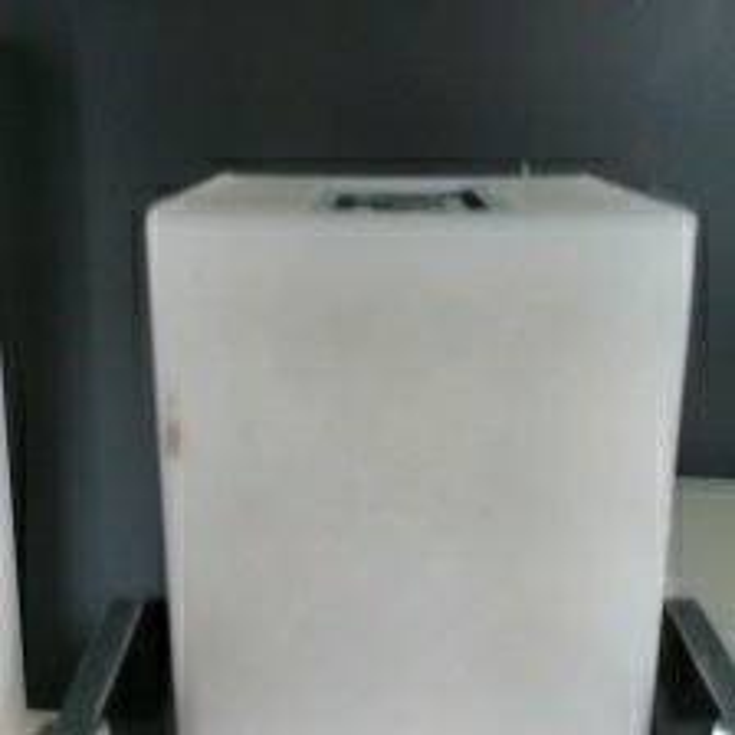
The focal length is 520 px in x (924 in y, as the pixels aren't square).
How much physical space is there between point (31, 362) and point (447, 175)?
159mm

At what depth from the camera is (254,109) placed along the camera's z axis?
181 millimetres

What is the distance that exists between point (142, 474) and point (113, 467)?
1.1 cm

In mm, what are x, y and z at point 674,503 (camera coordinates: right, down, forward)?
(117, 31, 201)

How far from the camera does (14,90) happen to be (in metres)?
0.180

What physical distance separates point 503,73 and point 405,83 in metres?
0.034

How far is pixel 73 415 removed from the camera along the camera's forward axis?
7.73 inches

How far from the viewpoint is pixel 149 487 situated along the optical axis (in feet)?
0.657

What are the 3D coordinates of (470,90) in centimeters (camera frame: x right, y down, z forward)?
(3.4, -5.3, 18.0)

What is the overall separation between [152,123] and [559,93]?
0.465 ft

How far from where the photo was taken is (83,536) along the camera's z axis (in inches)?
7.99

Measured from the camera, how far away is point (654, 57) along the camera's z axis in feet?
0.587

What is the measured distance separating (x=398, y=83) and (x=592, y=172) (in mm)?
71

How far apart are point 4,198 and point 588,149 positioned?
208 mm

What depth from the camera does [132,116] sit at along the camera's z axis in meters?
0.182

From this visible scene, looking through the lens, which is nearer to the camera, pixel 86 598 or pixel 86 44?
pixel 86 44

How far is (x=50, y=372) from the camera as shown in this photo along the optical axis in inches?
7.64

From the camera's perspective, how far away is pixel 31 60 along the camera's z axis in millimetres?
179

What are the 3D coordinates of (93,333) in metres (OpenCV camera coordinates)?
(-0.103, -0.006, 0.192)
